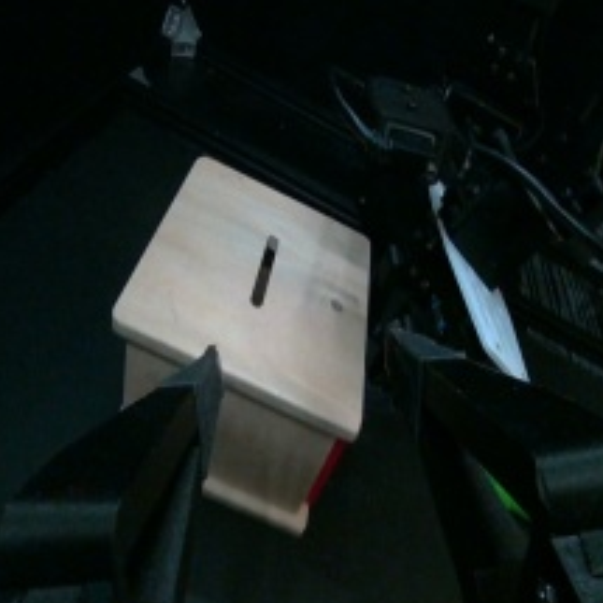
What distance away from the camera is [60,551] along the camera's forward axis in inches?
2.71

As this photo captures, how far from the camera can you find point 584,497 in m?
0.07

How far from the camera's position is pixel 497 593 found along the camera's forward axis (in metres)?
0.10

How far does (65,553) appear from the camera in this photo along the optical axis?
69 millimetres

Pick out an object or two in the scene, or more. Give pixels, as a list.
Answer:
- drawer (248, 279)

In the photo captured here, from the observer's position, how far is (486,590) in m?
0.10

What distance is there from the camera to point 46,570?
0.07 metres

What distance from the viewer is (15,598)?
69mm

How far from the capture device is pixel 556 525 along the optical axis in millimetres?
72
